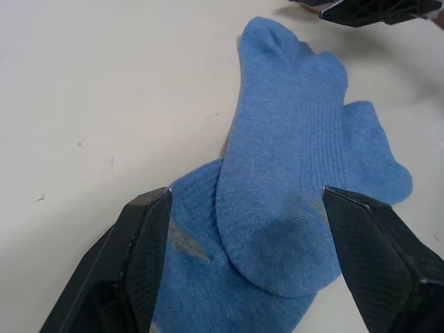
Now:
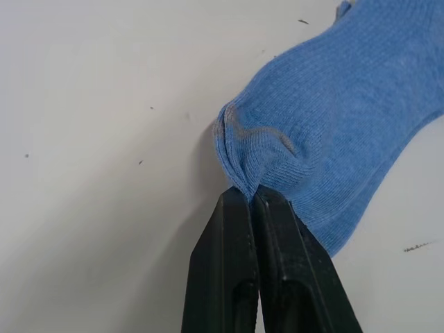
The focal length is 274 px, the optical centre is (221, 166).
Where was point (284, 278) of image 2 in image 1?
on the gripper
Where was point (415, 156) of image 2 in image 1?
hidden
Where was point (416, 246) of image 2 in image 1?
out of view
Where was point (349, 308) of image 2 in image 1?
on the gripper
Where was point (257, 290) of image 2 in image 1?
on the gripper
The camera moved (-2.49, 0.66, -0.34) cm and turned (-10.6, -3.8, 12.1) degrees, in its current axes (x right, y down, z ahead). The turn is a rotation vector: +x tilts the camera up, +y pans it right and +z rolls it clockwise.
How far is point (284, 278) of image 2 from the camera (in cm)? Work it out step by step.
Match in image 1: it moves with the camera, so can't triangulate
Depth: about 5.8 cm
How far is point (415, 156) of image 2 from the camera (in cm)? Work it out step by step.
Match in image 1: hidden, so can't triangulate
Depth: about 14.9 cm
